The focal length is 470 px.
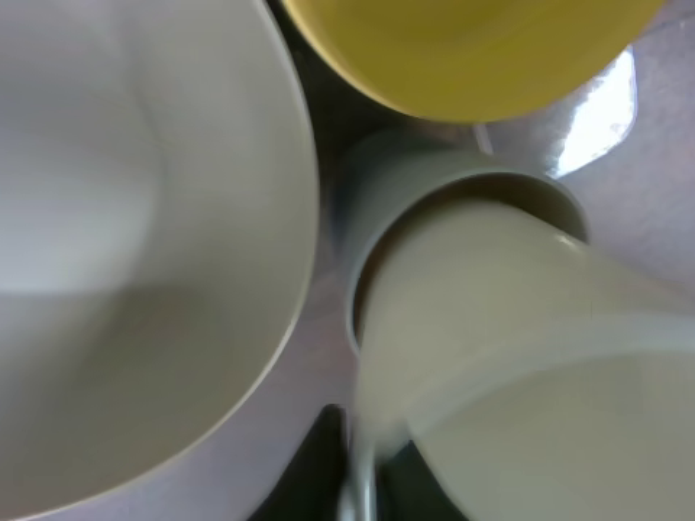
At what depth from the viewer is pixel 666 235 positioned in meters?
0.266

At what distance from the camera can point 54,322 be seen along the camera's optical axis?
176 millimetres

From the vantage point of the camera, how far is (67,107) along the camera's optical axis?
149mm

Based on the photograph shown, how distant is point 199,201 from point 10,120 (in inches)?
2.35

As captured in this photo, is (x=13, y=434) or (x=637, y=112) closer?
(x=13, y=434)

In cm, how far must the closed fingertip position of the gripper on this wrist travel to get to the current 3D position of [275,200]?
7.3

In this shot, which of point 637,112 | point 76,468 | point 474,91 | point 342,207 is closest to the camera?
point 474,91

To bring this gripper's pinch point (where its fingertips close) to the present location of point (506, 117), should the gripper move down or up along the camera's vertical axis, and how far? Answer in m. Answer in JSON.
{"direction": "up", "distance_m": 0.074}

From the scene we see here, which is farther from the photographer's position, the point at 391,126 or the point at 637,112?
the point at 637,112

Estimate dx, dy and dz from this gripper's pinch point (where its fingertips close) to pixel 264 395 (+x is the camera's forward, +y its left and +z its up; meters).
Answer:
(0.163, 0.047, -0.040)

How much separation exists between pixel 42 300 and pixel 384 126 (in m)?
0.147

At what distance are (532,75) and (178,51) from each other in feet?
0.344

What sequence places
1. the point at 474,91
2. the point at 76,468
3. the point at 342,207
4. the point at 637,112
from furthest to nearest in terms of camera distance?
the point at 637,112 → the point at 342,207 → the point at 76,468 → the point at 474,91

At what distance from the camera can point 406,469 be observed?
66 millimetres

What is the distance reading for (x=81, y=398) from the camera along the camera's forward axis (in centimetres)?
17.2

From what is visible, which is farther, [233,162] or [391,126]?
[391,126]

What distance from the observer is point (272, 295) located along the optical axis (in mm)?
150

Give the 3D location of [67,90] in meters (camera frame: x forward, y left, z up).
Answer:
(0.146, 0.086, 0.052)

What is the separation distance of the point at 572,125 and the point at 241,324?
176 millimetres

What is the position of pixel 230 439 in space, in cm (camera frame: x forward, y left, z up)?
(26.9, 6.6, -10.2)

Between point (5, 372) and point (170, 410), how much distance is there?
0.064 metres

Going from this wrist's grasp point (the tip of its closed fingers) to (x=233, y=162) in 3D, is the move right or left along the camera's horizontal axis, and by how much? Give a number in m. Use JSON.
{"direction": "left", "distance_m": 0.038}

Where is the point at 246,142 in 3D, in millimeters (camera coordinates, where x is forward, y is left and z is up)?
(141, 30, 35)

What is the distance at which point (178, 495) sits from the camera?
28.2 centimetres

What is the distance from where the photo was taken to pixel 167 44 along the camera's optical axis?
137 millimetres

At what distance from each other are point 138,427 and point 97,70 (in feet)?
0.386

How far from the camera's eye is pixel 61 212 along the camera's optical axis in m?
0.163
